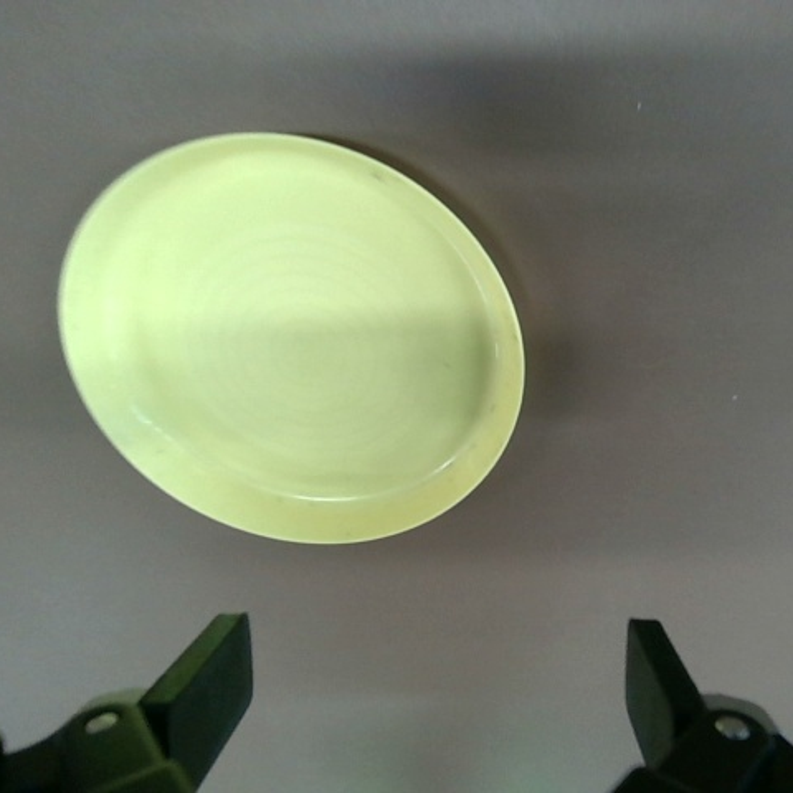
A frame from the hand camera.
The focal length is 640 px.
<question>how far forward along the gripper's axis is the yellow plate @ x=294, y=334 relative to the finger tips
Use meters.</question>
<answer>Approximately 0.117 m</answer>
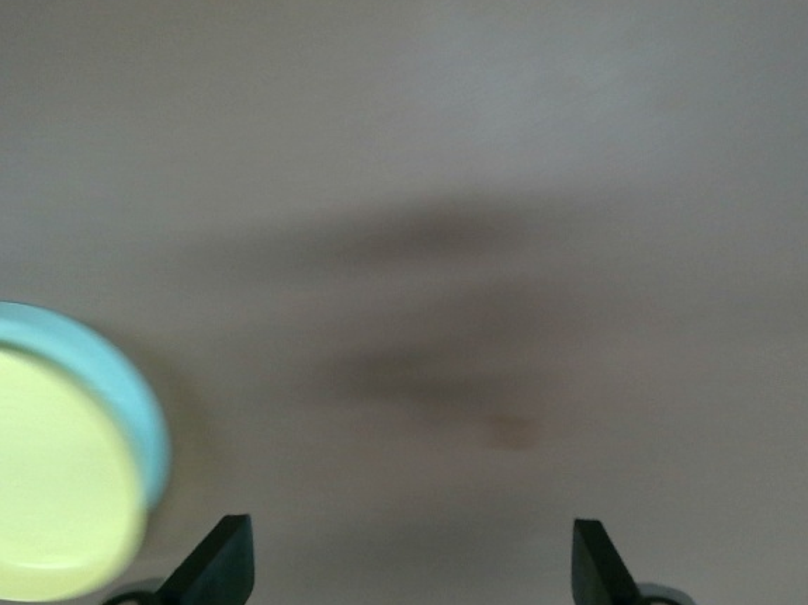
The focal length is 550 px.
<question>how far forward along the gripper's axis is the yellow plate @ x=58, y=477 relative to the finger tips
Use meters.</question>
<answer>Approximately 0.180 m</answer>
